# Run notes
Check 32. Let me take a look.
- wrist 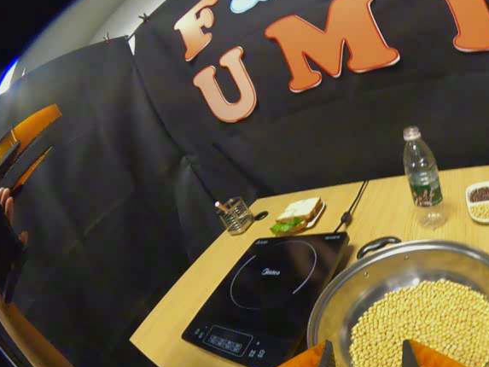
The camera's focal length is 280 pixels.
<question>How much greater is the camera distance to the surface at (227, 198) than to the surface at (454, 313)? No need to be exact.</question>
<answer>91 centimeters</answer>
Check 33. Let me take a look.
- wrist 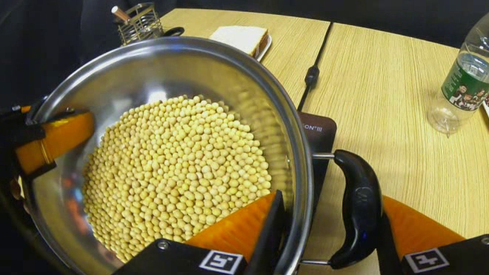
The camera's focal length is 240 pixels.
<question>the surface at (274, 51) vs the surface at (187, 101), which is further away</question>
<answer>The surface at (274, 51)</answer>
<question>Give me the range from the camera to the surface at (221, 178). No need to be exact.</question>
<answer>19 centimeters</answer>
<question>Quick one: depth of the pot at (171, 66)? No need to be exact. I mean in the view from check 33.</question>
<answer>22 centimeters</answer>
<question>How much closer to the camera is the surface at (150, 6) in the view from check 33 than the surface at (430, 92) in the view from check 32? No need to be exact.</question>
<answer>17 centimeters</answer>
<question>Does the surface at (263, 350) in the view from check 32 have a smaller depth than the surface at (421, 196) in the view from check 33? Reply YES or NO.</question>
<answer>NO</answer>
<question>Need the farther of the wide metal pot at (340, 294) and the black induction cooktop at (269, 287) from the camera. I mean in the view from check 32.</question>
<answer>The black induction cooktop</answer>
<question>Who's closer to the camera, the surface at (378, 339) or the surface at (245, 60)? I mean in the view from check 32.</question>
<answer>The surface at (378, 339)</answer>
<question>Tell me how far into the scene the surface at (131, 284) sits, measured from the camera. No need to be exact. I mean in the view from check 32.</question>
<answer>110 centimeters</answer>
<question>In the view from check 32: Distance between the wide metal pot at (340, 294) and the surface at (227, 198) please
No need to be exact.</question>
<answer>83 centimeters</answer>
